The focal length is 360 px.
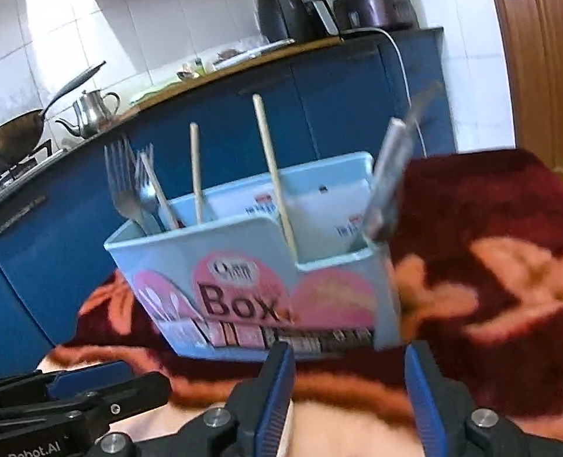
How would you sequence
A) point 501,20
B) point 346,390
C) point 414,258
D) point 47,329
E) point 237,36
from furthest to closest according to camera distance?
point 237,36
point 501,20
point 47,329
point 414,258
point 346,390

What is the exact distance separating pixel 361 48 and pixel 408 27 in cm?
37.6

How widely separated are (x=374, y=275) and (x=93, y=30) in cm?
130.8

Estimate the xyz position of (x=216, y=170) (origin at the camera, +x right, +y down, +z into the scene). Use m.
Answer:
(-0.159, -0.139, 0.847)

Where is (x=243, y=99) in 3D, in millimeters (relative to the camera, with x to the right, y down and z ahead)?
(-102, -317, 847)

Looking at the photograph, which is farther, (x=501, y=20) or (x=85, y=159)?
(x=501, y=20)

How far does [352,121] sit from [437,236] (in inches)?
33.54

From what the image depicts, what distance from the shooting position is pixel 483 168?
0.38 m

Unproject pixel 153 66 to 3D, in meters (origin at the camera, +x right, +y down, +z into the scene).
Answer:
(-0.483, -0.585, 1.152)

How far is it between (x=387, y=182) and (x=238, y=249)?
87 mm

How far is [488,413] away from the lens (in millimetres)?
67

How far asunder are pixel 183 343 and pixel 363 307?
0.485 feet

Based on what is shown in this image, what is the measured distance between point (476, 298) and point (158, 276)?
22.2 cm

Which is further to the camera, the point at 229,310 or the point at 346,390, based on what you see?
the point at 229,310

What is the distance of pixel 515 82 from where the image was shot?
3.322 ft

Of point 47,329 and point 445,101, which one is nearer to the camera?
point 47,329

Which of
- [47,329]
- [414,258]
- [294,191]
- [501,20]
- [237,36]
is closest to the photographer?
[294,191]

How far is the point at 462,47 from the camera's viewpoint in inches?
46.74

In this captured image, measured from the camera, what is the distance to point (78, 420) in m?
0.11

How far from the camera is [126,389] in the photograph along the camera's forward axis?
6.11 inches

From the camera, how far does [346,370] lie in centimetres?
20.4

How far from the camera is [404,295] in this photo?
9.94 inches

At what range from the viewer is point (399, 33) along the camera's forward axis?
1109mm
